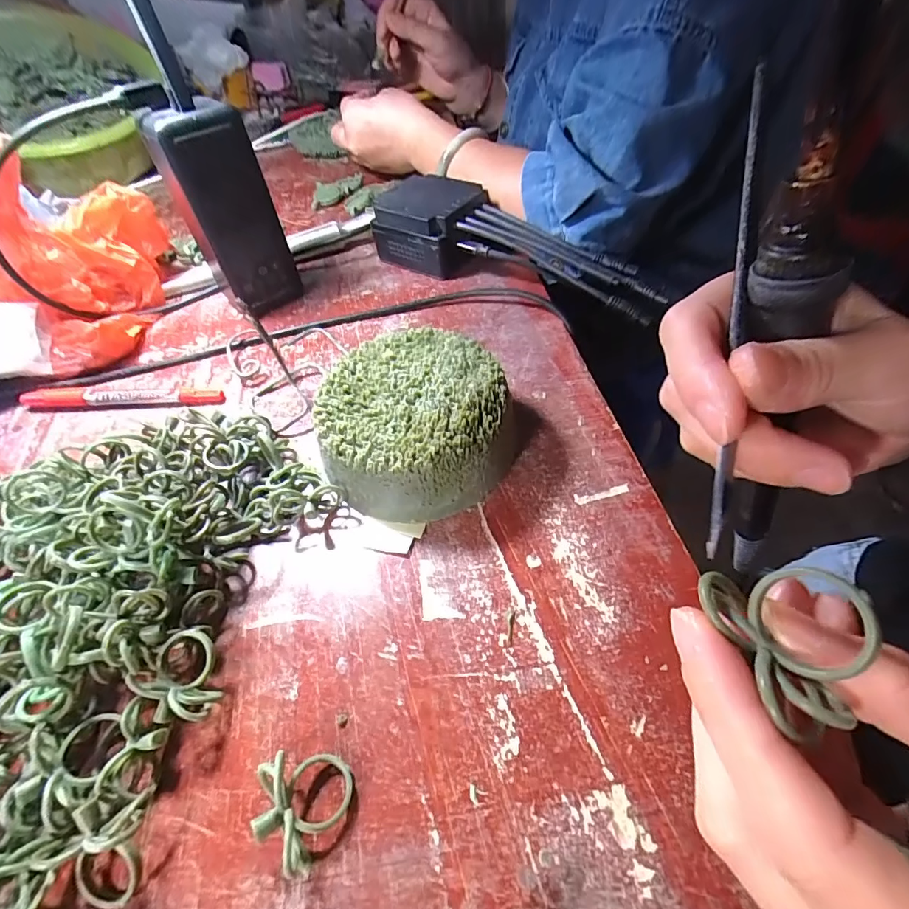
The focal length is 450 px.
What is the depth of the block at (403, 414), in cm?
24.3
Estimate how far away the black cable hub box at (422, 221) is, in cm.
38.1
